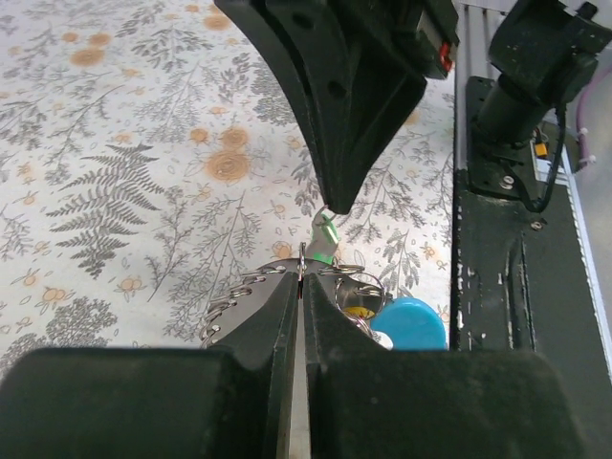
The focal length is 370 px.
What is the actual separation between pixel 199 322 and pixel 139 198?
143 mm

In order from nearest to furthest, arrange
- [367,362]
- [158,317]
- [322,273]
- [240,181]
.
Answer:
[367,362] < [322,273] < [158,317] < [240,181]

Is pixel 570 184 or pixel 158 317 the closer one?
pixel 158 317

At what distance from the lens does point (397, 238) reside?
1.149 ft

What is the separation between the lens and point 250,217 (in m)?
0.351

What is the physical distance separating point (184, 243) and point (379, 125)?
213mm

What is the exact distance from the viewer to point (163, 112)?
0.421 m

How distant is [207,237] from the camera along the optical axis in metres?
0.336

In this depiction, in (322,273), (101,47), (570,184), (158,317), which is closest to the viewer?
(322,273)

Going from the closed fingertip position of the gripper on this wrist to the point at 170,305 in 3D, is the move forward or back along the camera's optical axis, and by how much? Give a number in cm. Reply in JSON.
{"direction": "forward", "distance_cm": 15.0}

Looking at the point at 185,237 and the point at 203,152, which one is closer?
the point at 185,237

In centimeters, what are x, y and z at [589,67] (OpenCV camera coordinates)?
(23.8, -14.1, 31.1)

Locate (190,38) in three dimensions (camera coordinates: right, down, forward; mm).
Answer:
(-161, -268, 505)

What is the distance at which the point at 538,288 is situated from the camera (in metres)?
0.327

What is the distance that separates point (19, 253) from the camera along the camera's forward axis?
0.314m

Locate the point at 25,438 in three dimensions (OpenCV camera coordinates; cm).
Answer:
(-2.3, 1.6, 3.0)

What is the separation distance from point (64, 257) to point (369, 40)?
1.001ft

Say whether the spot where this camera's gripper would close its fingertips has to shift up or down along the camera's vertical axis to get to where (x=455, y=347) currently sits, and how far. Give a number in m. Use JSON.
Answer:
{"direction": "down", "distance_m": 0.072}

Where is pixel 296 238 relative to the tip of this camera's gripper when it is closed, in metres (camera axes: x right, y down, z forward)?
(-0.007, -0.015, 0.193)

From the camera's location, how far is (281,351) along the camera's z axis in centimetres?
7.5

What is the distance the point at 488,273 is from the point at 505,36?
0.217m

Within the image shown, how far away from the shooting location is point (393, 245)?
0.346m

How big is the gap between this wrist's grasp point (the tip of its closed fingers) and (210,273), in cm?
18.7

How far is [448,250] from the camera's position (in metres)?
0.347

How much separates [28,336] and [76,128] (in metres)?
0.230

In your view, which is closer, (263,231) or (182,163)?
(263,231)

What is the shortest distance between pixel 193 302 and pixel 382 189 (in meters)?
0.213
